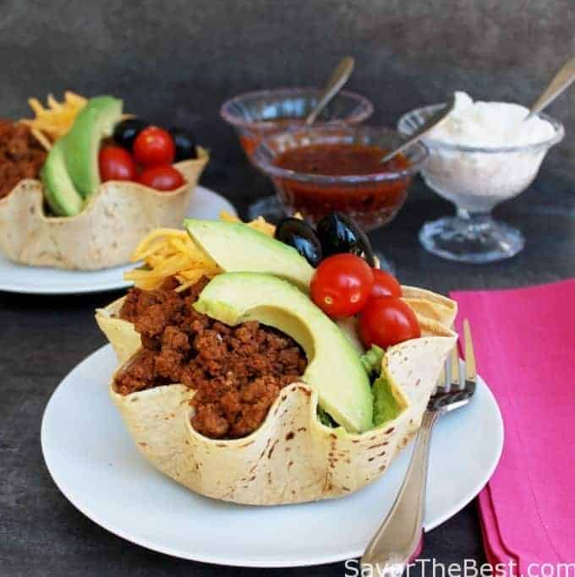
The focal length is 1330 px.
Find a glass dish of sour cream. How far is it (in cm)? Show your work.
Position in the image: (480, 171)
Edge pixels: (462, 261), (494, 102)
Apparent span = √((494 − 462)² + (261 − 102)²) = 162 px
Physical span ≈ 10.6 cm
Distance from the camera = focal length × physical span / apparent span = 1330 × 10.6 / 162 = 87.0 cm
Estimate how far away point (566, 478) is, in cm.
60.8
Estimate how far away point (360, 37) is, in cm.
94.7
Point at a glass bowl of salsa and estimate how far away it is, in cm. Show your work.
Position in the image: (339, 171)
Edge pixels: (254, 162), (412, 177)
Apparent span = √((412 − 254)² + (177 − 162)²) = 159 px
Physical span ≈ 10.2 cm
Distance from the camera = focal length × physical span / apparent span = 1330 × 10.2 / 159 = 85.3 cm
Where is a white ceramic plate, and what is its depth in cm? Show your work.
Position in the image: (231, 527)
Edge pixels: (52, 473), (471, 497)
Apparent span = √((471 − 52)² + (497 − 473)²) = 420 px
Physical span ≈ 18.6 cm
Distance from the camera = focal length × physical span / apparent span = 1330 × 18.6 / 420 = 58.9 cm
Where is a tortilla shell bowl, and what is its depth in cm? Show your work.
Position in the image: (284, 430)
Edge pixels: (134, 440), (421, 417)
Apparent span = √((421 − 134)² + (440 − 417)²) = 288 px
Physical span ≈ 12.5 cm
Distance from the camera = focal length × physical span / apparent span = 1330 × 12.5 / 288 = 57.7 cm
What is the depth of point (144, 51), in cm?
97.3
